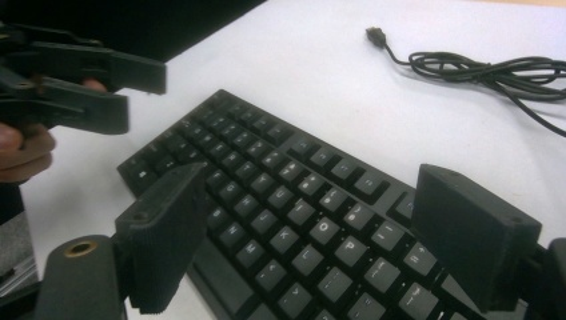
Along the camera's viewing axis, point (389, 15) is 14.2 in out.
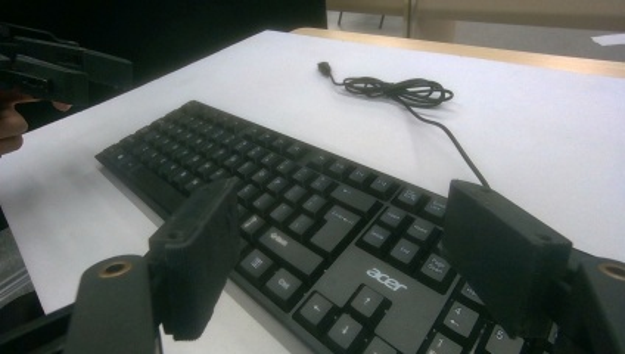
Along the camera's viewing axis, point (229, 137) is 12.1 in out.
